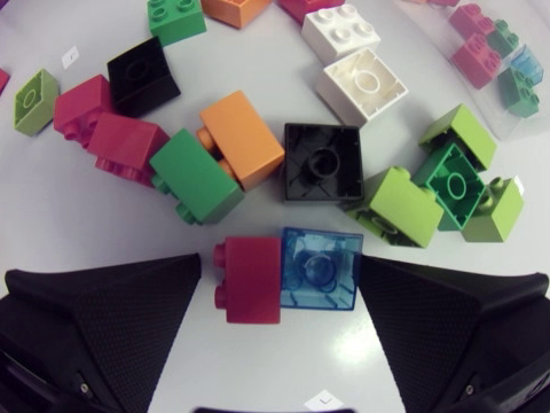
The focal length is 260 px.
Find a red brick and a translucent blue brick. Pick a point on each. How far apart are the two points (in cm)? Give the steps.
Red brick: pixel (251, 279), depth: about 8.6 cm
Translucent blue brick: pixel (323, 267), depth: about 9.5 cm
Gap in the image plane: about 2.6 cm
Depth gap = 9.5 - 8.6 = 0.9 cm
Total distance = sqrt(gap in the image plane^2 + depth gap^2) = sqrt(2.6^2 + 0.9^2) = 2.8 cm
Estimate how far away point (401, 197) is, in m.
0.093
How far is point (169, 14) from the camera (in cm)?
11.3
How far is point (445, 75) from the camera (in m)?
0.141
